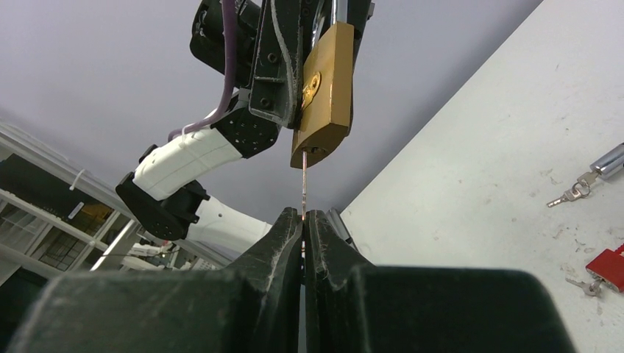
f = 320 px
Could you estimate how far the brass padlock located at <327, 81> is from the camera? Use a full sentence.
The brass padlock located at <327, 81> has a depth from the camera of 5.5 inches.
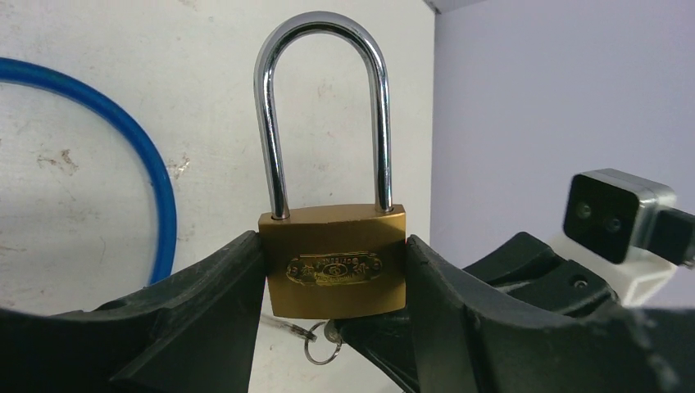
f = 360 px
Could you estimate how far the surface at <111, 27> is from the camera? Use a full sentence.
The surface at <111, 27> has a depth from the camera of 9.4 inches.
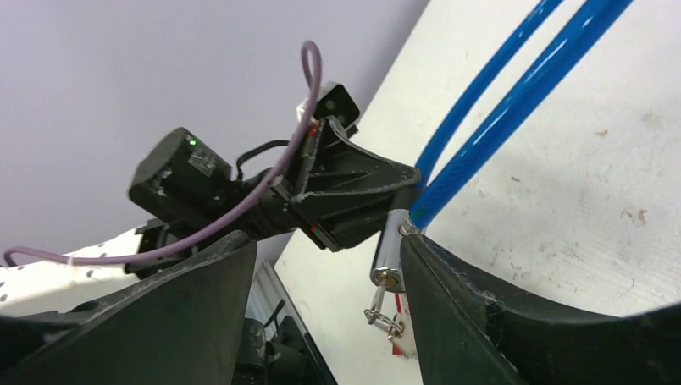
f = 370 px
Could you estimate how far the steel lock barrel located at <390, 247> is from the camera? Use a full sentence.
The steel lock barrel located at <390, 247> has a depth from the camera of 7.6 inches.
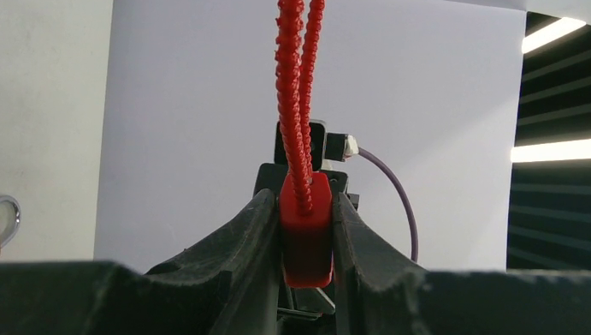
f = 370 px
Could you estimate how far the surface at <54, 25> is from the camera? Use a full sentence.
The surface at <54, 25> has a depth from the camera of 20.8 inches.
